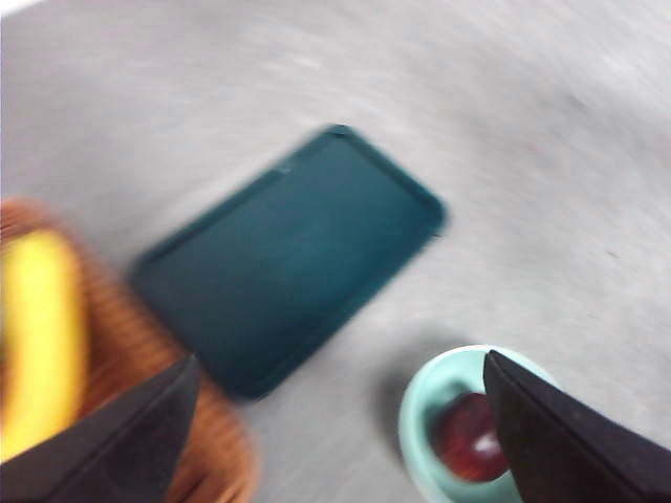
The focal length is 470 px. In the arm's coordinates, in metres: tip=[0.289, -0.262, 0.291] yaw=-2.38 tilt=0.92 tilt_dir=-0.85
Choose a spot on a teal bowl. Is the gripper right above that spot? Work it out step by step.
Teal bowl: pixel (453, 374)
Where the gripper would land: (330, 486)
Error right in the image ≈ 0.099 m
Error up in the image ≈ 0.081 m
Image right, in the arm's axes = (cos(yaw), sin(yaw)) = (cos(-2.38), sin(-2.38)) = (-0.724, -0.690)
Image up, in the arm's axes = (-sin(yaw), cos(yaw)) = (0.690, -0.724)
Move = error right × image right + error up × image up = 0.099 × (-0.724, -0.690) + 0.081 × (0.690, -0.724) = (-0.016, -0.127) m
Target = tip + move = (0.289, -0.262) + (-0.016, -0.127) = (0.273, -0.389) m
Distance to move = √((-0.016)² + (-0.127)²) = 0.128 m
Lined up (within 0.02 m)? 0.128 ≥ 0.02, so no
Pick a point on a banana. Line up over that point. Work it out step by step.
Banana: pixel (45, 345)
Where the gripper would land: (330, 486)
Error right in the image ≈ -0.190 m
Error up in the image ≈ 0.078 m
Image right, in the arm's axes = (cos(yaw), sin(yaw)) = (cos(-2.38), sin(-2.38)) = (-0.724, -0.690)
Image up, in the arm's axes = (-sin(yaw), cos(yaw)) = (0.690, -0.724)
Move = error right × image right + error up × image up = -0.190 × (-0.724, -0.690) + 0.078 × (0.690, -0.724) = (0.191, 0.075) m
Target = tip + move = (0.289, -0.262) + (0.191, 0.075) = (0.480, -0.187) m
Distance to move = √(0.191² + 0.075²) = 0.205 m
Lined up already (within 0.02 m)? 0.205 ≥ 0.02, so no
